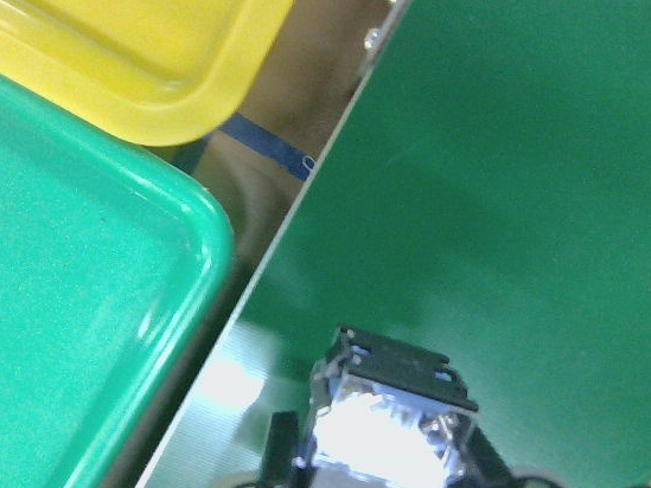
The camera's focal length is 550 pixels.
(1) Depth of the point at [555, 252] from the viewer? Answer in metres. Leave out the unit.
Solution: 0.170
(2) Measure the point at [555, 252] to the point at [348, 124], straight line. Answer in metres. Leave out the unit.
Solution: 0.075
(3) am i right that the point at [624, 121] is further from camera than the point at [30, 347]
Write 1 for yes and 0 for no.
Solution: 0
(4) Quick one: depth of the point at [538, 100]? Answer in metres. Leave out the unit.
Solution: 0.162
(5) dist the point at [269, 71] to the point at [485, 84]? Answer in metres. Leave out the unit.
Solution: 0.097
(6) How far off is the point at [269, 71] from whoever took this picture? Answer in metres. Leave out the unit.
Solution: 0.225
(7) What's the depth of the point at [348, 124] in this frame? Answer in metres. Leave out the unit.
Solution: 0.162
(8) please estimate depth for the point at [485, 84]
Answer in metres. Leave out the unit.
Solution: 0.161
